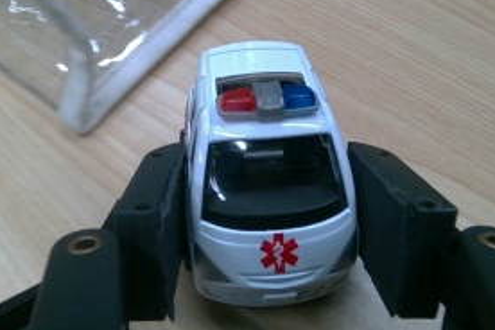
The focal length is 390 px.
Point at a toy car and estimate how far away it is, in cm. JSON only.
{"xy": [271, 185], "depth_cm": 7.9}
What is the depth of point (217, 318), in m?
0.100
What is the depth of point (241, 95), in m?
0.086
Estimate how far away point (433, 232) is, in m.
0.067
